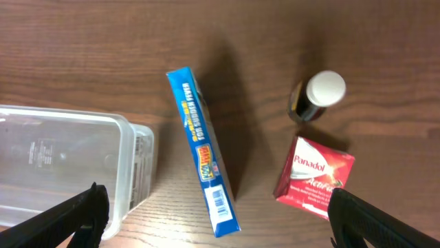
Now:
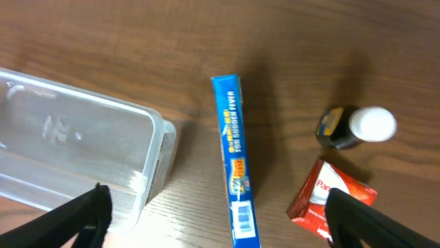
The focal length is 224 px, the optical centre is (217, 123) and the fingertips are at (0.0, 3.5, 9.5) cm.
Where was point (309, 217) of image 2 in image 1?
[292, 193]
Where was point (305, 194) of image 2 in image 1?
[287, 172]
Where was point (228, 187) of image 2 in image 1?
[199, 175]
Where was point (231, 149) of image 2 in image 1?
[194, 138]
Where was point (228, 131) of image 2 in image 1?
[189, 122]
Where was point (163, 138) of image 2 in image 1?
[137, 141]
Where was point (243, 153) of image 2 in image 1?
[207, 140]
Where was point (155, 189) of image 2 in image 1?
[140, 193]
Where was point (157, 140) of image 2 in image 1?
[128, 144]
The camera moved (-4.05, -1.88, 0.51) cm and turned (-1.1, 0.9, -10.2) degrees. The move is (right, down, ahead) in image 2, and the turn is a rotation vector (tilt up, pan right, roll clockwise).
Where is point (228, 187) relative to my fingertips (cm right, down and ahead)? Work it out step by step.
Match in image 1: (199, 175)
Lens distortion: small
Corrected for the turn = (199, 175) rotated by (1.1, -0.9, 10.2) degrees = (187, 166)
Parallax in x = 187 − 228 = -41 px
Pixels from centre = 187 − 217 = -30 px
Depth = (focal length × move right − pixels from centre × move ahead) ÷ parallax = (224 × (-4.05) − (-30) × 0.51) ÷ (-41) = (-907.2 − (-15.3)) ÷ (-41) = -891.9 ÷ (-41) = 21.8 cm
Right of the camera = (x − centre x) × depth ÷ focal length = (228 − 217) × 21.8 ÷ 224 = 1.1 cm
Down from the camera = (y − centre y) × depth ÷ focal length = (187 − 123) × 21.8 ÷ 224 = 6.2 cm
Offset = (right, down, depth) − fingertips = (1.1, 6.2, 21.8) − (0.0, 3.5, 9.5) = (1.1, 2.7, 12.3) cm
Would closing now pinch that exact spot? no
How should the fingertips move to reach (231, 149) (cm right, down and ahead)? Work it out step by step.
Match in image 1: (194, 138)
Lens distortion: small
Corrected for the turn = (194, 138) rotated by (1.1, -0.9, 10.2) degrees = (189, 129)
Parallax in x = 189 − 231 = -42 px
Pixels from centre = 189 − 217 = -28 px
Depth = (focal length × move right − pixels from centre × move ahead) ÷ parallax = (224 × (-4.05) − (-28) × 0.51) ÷ (-42) = (-907.2 − (-14.28)) ÷ (-42) = -892.92 ÷ (-42) = 21.3 cm
Right of the camera = (x − centre x) × depth ÷ focal length = (231 − 217) × 21.3 ÷ 224 = 1.3 cm
Down from the camera = (y − centre y) × depth ÷ focal length = (149 − 123) × 21.3 ÷ 224 = 2.5 cm
Offset = (right, down, depth) − fingertips = (1.3, 2.5, 21.3) − (0.0, 3.5, 9.5) = (1.3, -1.0, 11.8) cm
Would closing now pinch that exact spot? no
